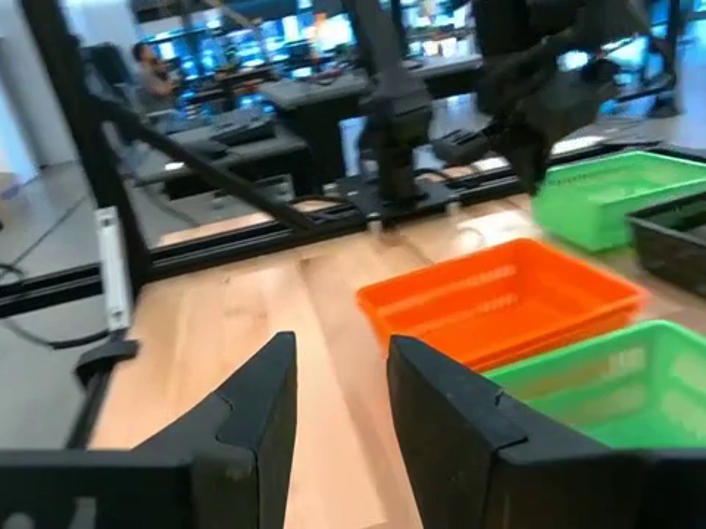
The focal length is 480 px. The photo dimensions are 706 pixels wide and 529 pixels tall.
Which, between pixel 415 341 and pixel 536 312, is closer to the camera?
pixel 415 341

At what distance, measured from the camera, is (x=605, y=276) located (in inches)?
13.60

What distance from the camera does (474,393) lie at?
0.255 ft

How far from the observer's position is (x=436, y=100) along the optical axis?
3.259 ft

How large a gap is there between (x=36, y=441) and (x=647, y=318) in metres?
1.818

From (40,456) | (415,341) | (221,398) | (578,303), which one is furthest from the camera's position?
(578,303)

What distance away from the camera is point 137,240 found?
56.6 centimetres

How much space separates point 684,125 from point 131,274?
3966mm

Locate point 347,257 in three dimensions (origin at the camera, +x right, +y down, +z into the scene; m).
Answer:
(-0.008, -0.008, 0.572)

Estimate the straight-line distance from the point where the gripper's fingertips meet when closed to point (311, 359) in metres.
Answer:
0.299

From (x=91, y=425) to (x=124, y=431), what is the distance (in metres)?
0.034

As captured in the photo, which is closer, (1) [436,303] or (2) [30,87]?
(1) [436,303]

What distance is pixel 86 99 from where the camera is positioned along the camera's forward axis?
49.5cm

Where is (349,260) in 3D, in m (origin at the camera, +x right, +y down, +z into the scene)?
(-0.006, -0.004, 0.563)

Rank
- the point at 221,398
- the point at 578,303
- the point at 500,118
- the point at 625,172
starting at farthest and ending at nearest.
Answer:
the point at 625,172 > the point at 500,118 > the point at 578,303 > the point at 221,398

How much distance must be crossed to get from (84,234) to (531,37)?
12.048ft

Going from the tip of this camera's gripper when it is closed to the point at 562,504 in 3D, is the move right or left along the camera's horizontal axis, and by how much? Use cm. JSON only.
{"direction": "right", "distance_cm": 2.2}

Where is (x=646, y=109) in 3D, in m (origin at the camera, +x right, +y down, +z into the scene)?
(2.230, -1.188, 3.875)

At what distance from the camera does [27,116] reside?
5.057 m

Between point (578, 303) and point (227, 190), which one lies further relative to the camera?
point (227, 190)

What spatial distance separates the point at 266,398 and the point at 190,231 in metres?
0.671

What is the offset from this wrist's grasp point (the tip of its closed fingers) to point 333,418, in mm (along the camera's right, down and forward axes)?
(-13, 89, 225)

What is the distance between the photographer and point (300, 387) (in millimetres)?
369

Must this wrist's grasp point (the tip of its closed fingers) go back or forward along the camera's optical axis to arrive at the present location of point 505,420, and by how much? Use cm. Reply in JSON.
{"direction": "back", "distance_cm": 4.1}

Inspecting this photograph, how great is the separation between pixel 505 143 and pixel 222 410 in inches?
18.17

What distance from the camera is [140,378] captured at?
1.330ft

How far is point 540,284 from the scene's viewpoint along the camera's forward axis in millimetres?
398
